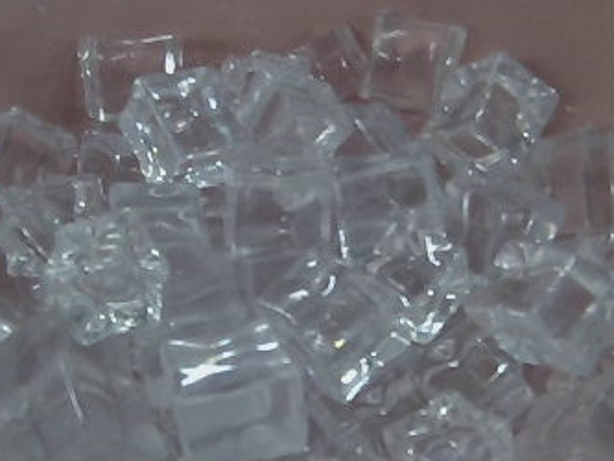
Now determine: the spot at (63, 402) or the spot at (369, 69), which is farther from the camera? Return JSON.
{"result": "spot at (369, 69)"}
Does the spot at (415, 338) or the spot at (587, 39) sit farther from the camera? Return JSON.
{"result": "spot at (587, 39)"}
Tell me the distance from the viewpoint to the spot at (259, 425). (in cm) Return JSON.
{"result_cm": 16.6}
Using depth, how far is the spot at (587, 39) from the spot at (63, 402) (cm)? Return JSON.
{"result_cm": 14.9}
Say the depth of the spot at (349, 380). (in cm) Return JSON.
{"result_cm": 17.9}
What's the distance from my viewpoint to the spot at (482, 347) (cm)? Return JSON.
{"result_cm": 18.5}
